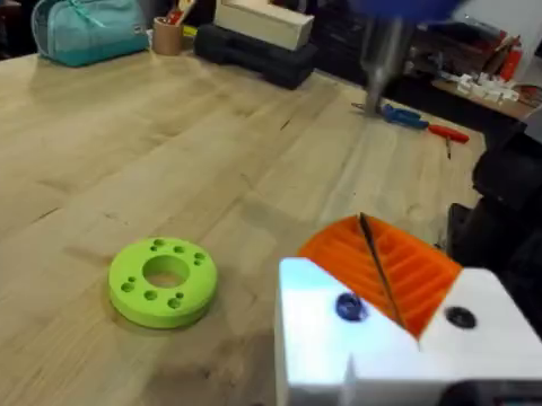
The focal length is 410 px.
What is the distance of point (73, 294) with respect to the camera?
35.0 centimetres

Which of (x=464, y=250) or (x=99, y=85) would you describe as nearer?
(x=464, y=250)

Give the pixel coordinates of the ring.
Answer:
[163, 280]

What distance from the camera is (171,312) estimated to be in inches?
13.11

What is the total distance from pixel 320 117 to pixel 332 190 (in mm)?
256

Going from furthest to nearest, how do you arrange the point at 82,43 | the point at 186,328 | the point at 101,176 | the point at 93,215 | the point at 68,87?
the point at 82,43
the point at 68,87
the point at 101,176
the point at 93,215
the point at 186,328

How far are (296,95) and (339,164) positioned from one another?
277 millimetres

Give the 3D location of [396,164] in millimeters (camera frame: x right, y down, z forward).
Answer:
(219, -68, 721)

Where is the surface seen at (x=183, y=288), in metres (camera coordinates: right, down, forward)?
(-0.076, 0.074, 0.355)

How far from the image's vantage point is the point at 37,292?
0.344m

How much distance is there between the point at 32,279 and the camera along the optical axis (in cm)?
35.2

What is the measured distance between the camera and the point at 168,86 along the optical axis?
0.757 m

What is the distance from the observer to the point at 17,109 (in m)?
0.567

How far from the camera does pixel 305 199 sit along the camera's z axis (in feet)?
1.836

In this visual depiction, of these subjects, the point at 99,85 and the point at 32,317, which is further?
the point at 99,85

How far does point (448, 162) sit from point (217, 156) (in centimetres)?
44.7

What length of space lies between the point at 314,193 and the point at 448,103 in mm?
1096

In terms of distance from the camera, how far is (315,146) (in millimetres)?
696

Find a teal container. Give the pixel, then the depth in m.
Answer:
[89, 26], 0.732 m
